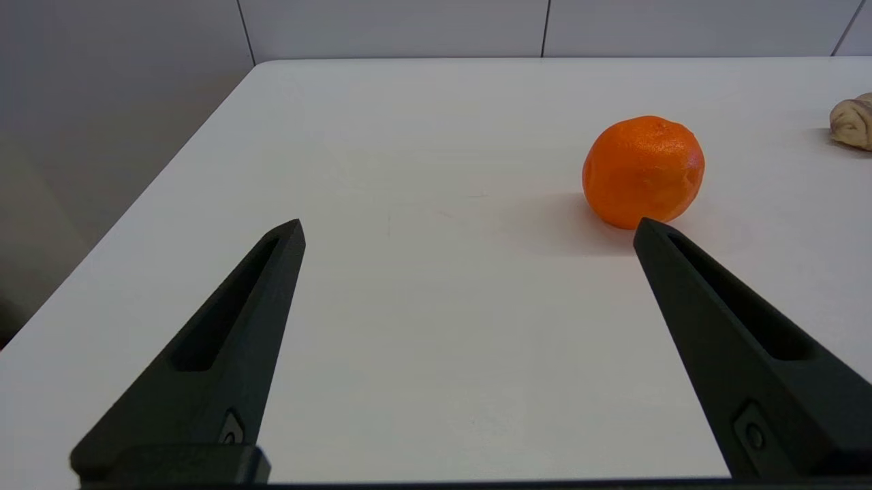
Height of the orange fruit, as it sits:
0.075m
